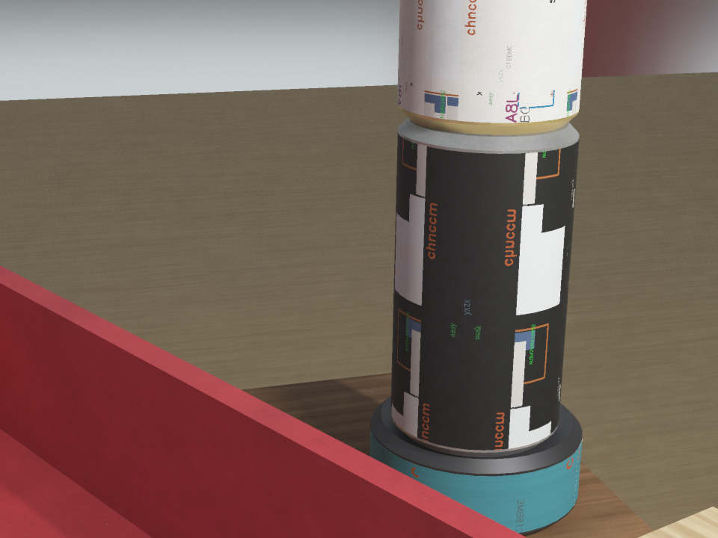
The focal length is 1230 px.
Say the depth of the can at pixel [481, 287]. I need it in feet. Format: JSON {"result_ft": 1.4}
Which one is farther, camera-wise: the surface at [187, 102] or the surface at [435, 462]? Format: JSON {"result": "surface at [187, 102]"}
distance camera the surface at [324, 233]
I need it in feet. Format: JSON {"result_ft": 10.0}
